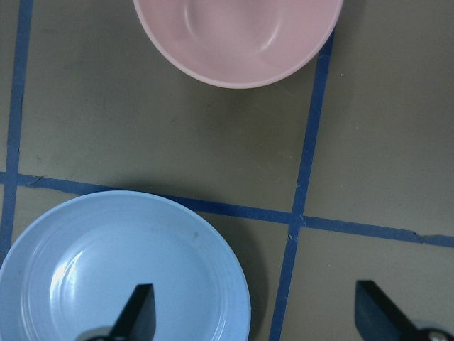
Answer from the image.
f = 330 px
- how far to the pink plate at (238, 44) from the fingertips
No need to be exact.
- Estimated at 7 in.
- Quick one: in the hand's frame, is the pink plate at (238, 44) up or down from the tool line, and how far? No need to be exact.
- Move the gripper 6 in up.
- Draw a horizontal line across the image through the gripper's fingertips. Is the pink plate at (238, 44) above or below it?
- In the image, the pink plate at (238, 44) is above the gripper's fingertips.
